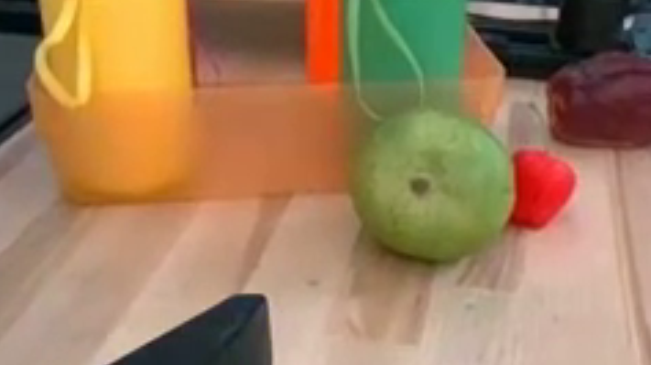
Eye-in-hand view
What's the minimum gripper opening that fits around the green pear located at (432, 171), in centimetres?
Answer:
Approximately 7.7 centimetres.
Please tell me whether the green pear located at (432, 171) or the red strawberry located at (542, 168) is farther from the camera.
Answer:
The red strawberry.
I want to know how far the red strawberry located at (542, 168) is from the green pear located at (432, 171). Answer in centimetres.
Answer:
Approximately 8.9 centimetres.
